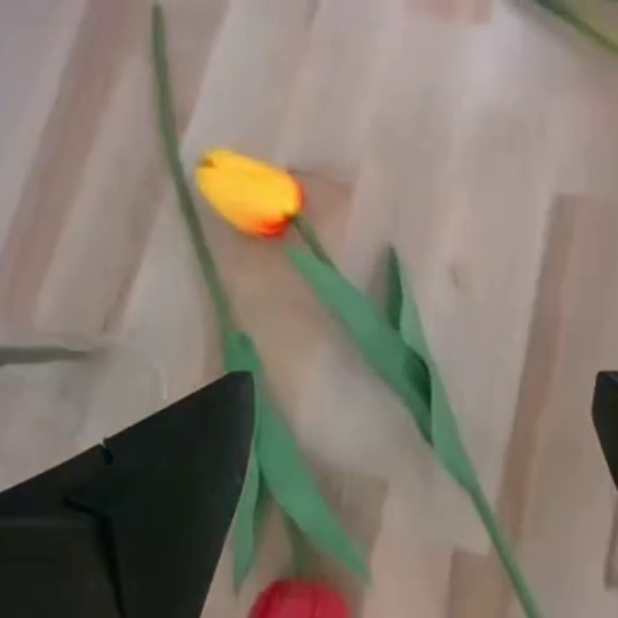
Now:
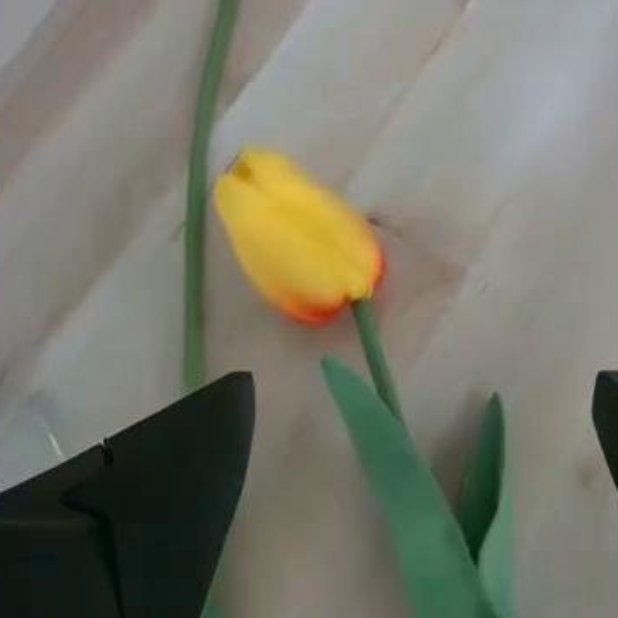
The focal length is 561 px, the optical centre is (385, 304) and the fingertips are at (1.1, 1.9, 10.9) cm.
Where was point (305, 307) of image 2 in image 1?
[265, 226]
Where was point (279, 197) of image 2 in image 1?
[232, 171]
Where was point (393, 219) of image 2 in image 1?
[303, 167]
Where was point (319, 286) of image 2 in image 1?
[270, 214]
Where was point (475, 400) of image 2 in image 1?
[379, 250]
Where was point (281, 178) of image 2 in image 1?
[230, 161]
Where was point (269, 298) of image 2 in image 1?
[244, 228]
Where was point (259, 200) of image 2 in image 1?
[221, 176]
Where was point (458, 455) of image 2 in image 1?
[376, 280]
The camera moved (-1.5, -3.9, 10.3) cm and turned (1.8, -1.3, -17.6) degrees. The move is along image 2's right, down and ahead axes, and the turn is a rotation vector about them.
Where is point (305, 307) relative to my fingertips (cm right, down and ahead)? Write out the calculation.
Same point in image 1: (265, 226)
Lens distortion: small
With the camera's turn undone = (265, 226) rotated by (-1.8, 1.3, 17.6) degrees = (305, 214)
Disparity in y = 214 - 307 = -93 px
Pixels from centre = 214 - 304 = -90 px
Depth = (focal length * move down - pixels from centre * move ahead) / disparity = (561 * (-3.9) - (-90) * 10.3) / (-93) = (-2187.9 - (-927)) / (-93) = -1260.9 / (-93) = 13.6 cm
Right of the camera = (x - centre x) * depth / focal length = (305 - 385) * 13.6 / 561 = -1.9 cm
Down from the camera = (y - centre y) * depth / focal length = (307 - 304) * 13.6 / 561 = 0.1 cm
From the fingertips = (right, down, depth) - fingertips = (-1.9, 0.1, 13.6) - (1.1, 1.9, 10.9) = (-3.0, -1.8, 2.7) cm
Between the fingers? no
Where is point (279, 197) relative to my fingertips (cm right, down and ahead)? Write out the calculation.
Same point in image 1: (232, 171)
Lens distortion: small
With the camera's turn undone = (232, 171) rotated by (-1.8, 1.3, 17.6) degrees = (291, 152)
Disparity in y = 152 - 197 = -45 px
Pixels from centre = 152 - 304 = -152 px
Depth = (focal length * move down - pixels from centre * move ahead) / disparity = (561 * (-3.9) - (-152) * 10.3) / (-45) = (-2187.9 - (-1565.6)) / (-45) = -622.3 / (-45) = 13.8 cm
Right of the camera = (x - centre x) * depth / focal length = (279 - 385) * 13.8 / 561 = -2.6 cm
Down from the camera = (y - centre y) * depth / focal length = (197 - 304) * 13.8 / 561 = -2.6 cm
From the fingertips = (right, down, depth) - fingertips = (-2.6, -2.6, 13.8) - (1.1, 1.9, 10.9) = (-3.7, -4.5, 2.9) cm
Between the fingers? no
